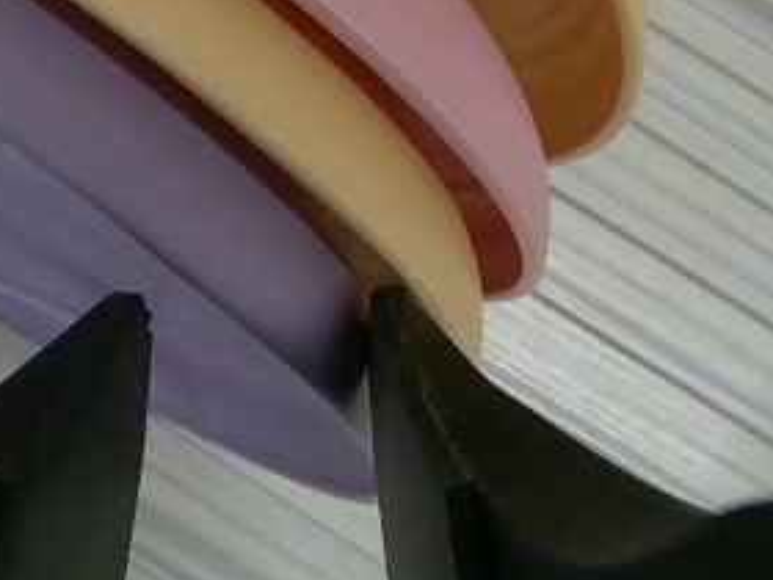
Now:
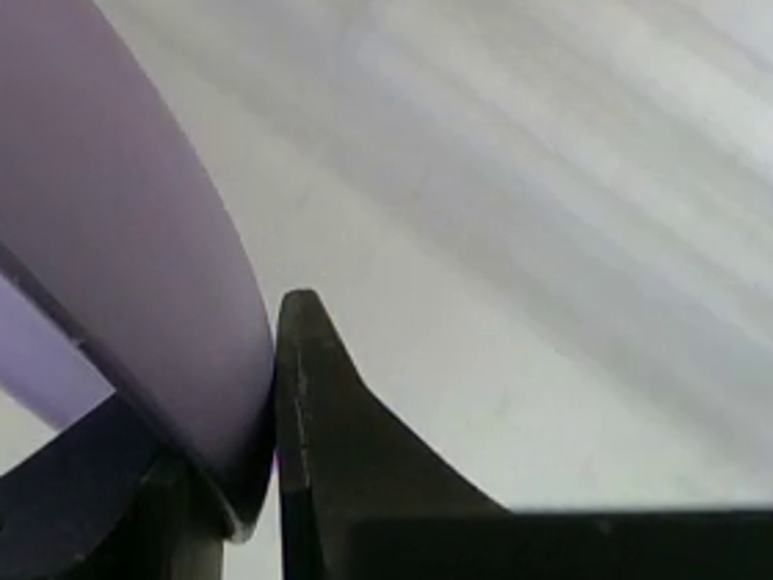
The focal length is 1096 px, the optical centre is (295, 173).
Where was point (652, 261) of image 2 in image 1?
out of view
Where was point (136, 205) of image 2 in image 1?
moved
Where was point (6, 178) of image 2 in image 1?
moved
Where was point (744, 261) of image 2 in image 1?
out of view
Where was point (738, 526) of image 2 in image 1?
on the gripper
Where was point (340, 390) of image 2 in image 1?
on the gripper
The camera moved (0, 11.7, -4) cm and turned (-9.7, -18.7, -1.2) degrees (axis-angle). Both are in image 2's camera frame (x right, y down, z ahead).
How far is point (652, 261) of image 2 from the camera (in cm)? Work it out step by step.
Match in image 1: out of view, so can't triangulate
Depth by eye ≈ 34.3 cm
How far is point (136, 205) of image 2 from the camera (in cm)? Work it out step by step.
Match in image 1: it moved, so can't triangulate
Depth by eye ≈ 8.8 cm
